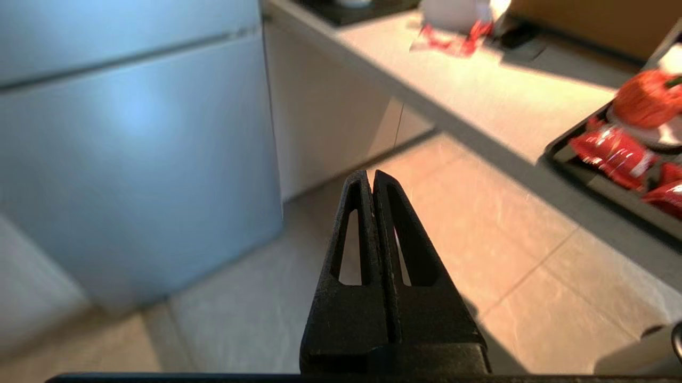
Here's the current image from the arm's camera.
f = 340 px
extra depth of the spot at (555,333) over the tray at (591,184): 31.9 in
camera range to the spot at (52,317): 41.6 in
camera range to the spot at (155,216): 37.4 in
